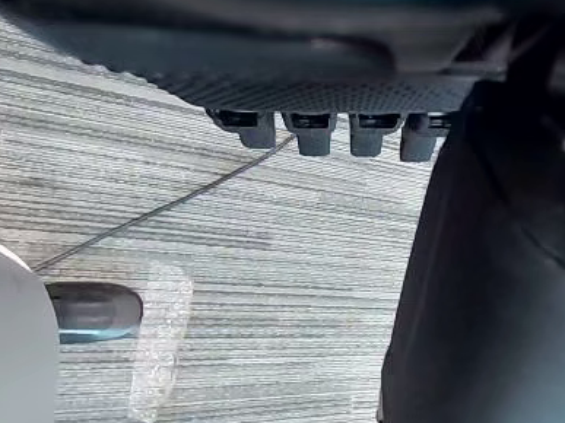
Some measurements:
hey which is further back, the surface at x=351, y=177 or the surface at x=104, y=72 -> the surface at x=351, y=177
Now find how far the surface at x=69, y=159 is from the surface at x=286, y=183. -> ~252 millimetres
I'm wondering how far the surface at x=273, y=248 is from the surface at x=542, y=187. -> ~556 millimetres
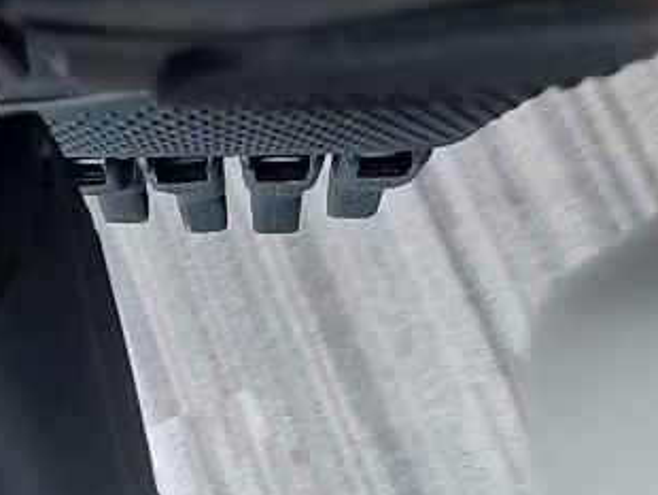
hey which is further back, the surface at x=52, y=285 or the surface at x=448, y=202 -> the surface at x=448, y=202
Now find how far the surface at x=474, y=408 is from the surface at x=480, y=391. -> ~15 millimetres
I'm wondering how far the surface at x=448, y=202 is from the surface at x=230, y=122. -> ~496 millimetres
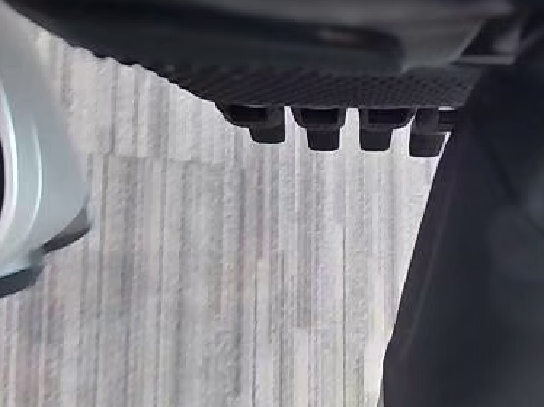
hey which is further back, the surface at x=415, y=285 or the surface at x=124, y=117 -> the surface at x=124, y=117
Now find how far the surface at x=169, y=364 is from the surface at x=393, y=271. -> ~320 millimetres
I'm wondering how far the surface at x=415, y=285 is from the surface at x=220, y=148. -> ~527 millimetres
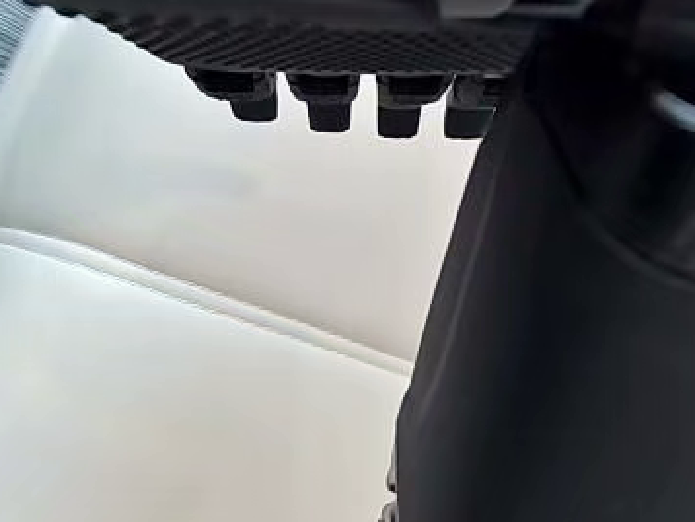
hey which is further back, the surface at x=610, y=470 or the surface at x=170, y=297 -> the surface at x=170, y=297
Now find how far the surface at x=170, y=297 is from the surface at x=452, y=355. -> ~305 millimetres
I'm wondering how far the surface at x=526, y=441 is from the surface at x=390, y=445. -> ~258 millimetres
